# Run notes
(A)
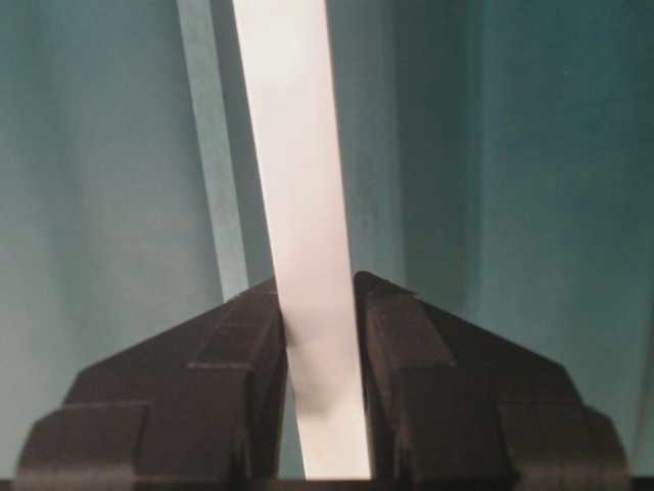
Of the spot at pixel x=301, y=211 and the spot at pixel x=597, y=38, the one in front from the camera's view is the spot at pixel x=301, y=211.
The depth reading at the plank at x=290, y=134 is 0.116 meters.
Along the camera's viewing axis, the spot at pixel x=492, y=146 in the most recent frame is 0.263 meters out.
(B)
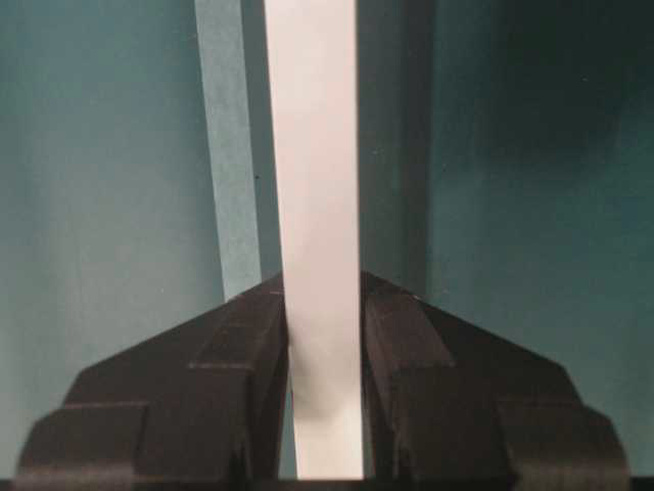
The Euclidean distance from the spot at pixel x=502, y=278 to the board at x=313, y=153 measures 0.107 meters.
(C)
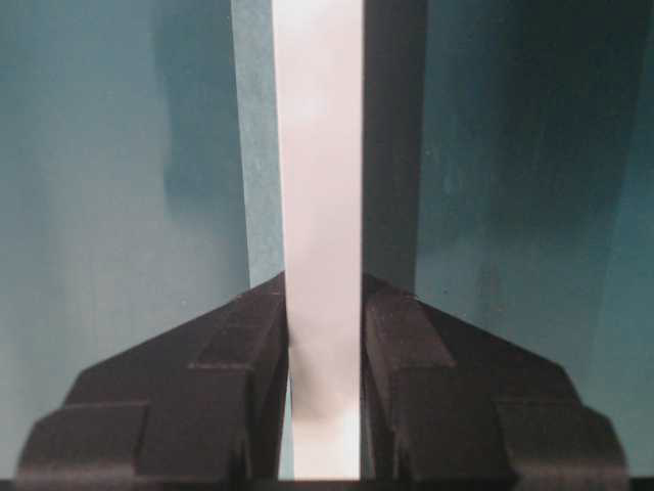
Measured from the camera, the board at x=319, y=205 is 0.121 meters away.
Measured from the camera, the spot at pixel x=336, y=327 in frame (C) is 0.130 meters away.
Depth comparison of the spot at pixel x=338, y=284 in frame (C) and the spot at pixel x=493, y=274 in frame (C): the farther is the spot at pixel x=493, y=274 in frame (C).
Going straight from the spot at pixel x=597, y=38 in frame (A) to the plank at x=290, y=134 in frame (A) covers 0.176 meters.
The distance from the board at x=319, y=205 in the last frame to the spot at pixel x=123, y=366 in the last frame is 0.047 meters.
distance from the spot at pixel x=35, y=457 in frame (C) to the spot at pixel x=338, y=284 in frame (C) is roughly 0.067 meters
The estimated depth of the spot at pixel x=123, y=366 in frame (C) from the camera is 0.092 meters.
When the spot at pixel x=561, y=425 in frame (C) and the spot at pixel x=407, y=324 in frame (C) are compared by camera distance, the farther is the spot at pixel x=407, y=324 in frame (C).
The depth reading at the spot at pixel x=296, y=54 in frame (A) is 0.111 meters.
